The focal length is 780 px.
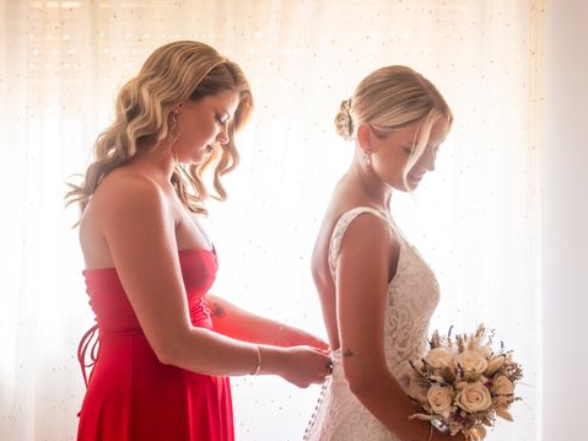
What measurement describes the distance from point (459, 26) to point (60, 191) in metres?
1.52

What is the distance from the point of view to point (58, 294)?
2.77 meters

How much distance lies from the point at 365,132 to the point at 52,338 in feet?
4.91

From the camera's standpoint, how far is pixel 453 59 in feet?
8.92

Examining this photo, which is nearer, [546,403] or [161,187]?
[161,187]

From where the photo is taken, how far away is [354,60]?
108 inches

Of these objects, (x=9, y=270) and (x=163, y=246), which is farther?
(x=9, y=270)

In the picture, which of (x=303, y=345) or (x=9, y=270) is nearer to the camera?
(x=303, y=345)

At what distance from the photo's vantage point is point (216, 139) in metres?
2.10

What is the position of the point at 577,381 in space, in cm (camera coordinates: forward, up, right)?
(273, -57, 100)

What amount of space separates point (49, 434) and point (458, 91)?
1.89m

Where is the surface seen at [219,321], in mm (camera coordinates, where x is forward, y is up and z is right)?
(2360, -307, -228)

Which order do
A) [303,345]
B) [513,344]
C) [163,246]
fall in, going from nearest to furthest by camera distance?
1. [163,246]
2. [303,345]
3. [513,344]

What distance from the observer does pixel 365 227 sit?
1.77 m

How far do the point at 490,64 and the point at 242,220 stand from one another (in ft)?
3.33

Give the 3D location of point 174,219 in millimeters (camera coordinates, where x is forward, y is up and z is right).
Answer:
(1981, 3, -303)

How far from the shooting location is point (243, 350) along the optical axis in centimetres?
194

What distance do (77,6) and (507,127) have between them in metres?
1.58

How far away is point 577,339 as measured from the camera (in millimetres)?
2723

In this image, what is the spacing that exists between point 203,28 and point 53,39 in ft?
1.77

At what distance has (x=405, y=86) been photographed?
1.87 m

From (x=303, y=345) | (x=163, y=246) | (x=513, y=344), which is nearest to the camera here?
(x=163, y=246)

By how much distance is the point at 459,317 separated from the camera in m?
2.71
